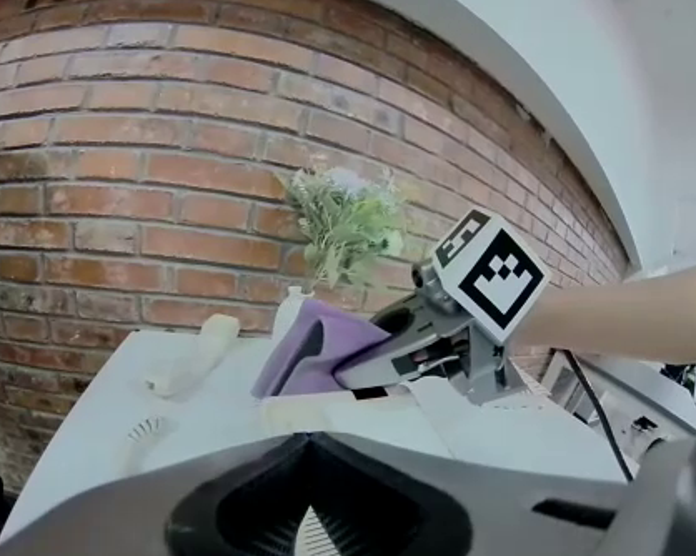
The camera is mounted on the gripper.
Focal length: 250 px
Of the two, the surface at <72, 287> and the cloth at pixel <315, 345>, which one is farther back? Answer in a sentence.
Between the surface at <72, 287> and the cloth at pixel <315, 345>, the one lying at greater depth is the surface at <72, 287>.

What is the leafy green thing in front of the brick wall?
A bunch of plants in a vase

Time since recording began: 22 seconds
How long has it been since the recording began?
It has been 22 seconds since the recording began.

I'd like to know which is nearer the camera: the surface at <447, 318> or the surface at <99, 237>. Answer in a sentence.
The nearer to the camera, of the surface at <447, 318> and the surface at <99, 237>, is the surface at <447, 318>.

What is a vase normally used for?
It is normally used to hold and display flowers or greenery.

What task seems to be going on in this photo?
A gripper seems to be wiping or handling a cloth on a white table.

